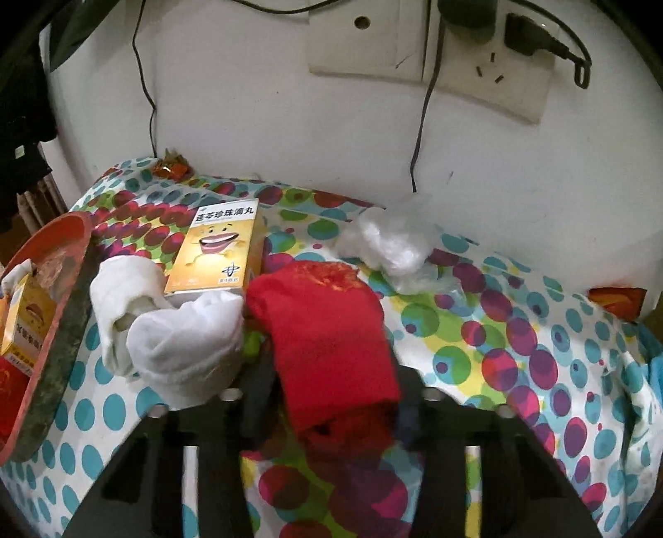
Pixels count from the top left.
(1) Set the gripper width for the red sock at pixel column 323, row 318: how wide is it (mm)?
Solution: 41 millimeters.
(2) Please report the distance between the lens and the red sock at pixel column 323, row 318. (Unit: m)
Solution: 0.098 meters.
